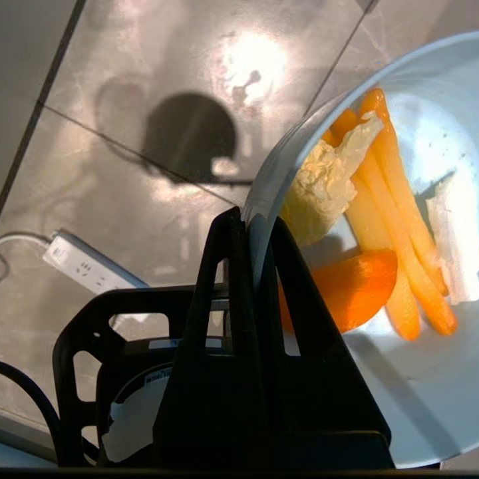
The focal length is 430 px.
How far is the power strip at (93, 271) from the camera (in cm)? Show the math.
Actual size ≈ 6.3 cm
Opposite edges: (84, 286), (104, 255)
Apparent size = √((104 − 84)² + (286 − 255)²) = 37 px
Distance from the camera = focal length × actual size ÷ apparent size = 430 × 6.3 ÷ 37 = 73.2 cm
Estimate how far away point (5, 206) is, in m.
0.731
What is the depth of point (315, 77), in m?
0.669
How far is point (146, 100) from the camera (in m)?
0.676
